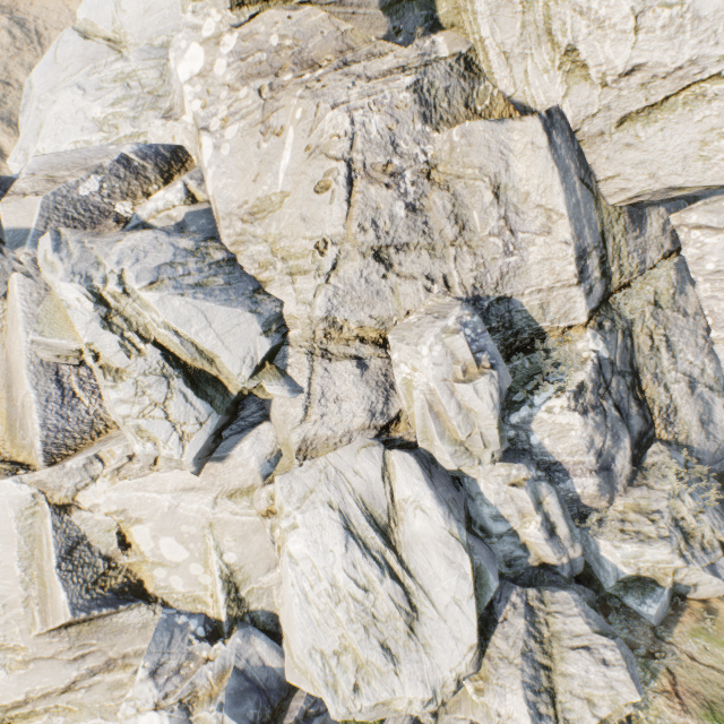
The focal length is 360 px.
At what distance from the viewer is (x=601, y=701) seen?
742 centimetres

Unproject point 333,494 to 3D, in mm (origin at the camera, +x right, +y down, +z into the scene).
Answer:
(-721, 3322, 9047)

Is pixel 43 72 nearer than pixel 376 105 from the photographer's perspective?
No

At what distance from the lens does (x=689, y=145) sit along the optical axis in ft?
28.3

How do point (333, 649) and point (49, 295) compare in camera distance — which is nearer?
point (333, 649)

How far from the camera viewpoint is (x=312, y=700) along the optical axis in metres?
9.30

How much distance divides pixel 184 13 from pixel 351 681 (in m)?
18.2

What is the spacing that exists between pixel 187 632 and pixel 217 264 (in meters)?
9.51

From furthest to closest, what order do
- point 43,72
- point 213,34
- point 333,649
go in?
point 43,72
point 213,34
point 333,649

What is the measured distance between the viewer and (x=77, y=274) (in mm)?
8273

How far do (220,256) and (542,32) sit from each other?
30.2 feet

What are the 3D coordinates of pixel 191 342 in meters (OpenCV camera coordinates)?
(-4.04, -0.47, 8.59)

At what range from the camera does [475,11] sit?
857cm

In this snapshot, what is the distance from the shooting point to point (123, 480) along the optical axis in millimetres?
9305

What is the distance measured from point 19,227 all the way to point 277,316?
720cm

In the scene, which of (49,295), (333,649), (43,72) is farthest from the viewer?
(43,72)

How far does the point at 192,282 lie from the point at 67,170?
5200mm

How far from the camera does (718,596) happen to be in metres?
9.50

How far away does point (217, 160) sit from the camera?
381 inches

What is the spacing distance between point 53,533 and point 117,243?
7.47 meters

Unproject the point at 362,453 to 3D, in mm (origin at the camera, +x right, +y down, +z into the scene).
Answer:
(15, 2354, 9359)

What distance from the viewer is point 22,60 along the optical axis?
19312mm

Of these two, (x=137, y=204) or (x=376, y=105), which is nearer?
(x=376, y=105)
